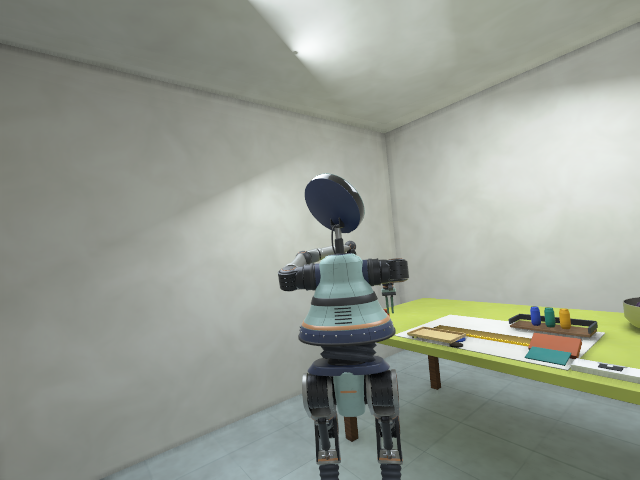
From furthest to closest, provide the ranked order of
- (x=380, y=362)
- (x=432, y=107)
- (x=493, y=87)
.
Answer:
(x=432, y=107)
(x=493, y=87)
(x=380, y=362)

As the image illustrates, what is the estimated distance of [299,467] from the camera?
1.813 metres

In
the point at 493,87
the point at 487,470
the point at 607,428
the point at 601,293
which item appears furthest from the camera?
the point at 493,87

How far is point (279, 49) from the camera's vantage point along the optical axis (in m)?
2.004

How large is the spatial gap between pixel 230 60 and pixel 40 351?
6.700 ft

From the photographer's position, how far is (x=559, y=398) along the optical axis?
2.304 meters

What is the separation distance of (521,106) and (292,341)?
8.890ft

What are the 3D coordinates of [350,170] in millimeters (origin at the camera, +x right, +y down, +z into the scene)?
(317, -723, 3313)

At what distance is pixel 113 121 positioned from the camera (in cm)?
203.9

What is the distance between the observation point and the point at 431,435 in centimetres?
200.1

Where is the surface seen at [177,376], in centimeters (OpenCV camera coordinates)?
(-96.4, 92.4, 215.6)

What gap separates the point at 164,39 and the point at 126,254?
1302 millimetres

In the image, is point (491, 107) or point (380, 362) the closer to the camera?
point (380, 362)

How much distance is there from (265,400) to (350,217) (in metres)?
1.914

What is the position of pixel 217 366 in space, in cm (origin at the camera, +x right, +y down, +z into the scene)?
(-74.8, 92.3, 232.5)

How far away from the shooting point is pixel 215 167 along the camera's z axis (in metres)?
2.429

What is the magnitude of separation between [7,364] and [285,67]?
237.4 cm

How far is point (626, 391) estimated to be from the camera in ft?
3.133

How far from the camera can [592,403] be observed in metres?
2.202

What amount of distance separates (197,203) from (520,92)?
106.39 inches

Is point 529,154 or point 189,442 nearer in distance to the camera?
point 189,442

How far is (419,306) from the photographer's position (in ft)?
7.892

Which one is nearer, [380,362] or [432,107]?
[380,362]
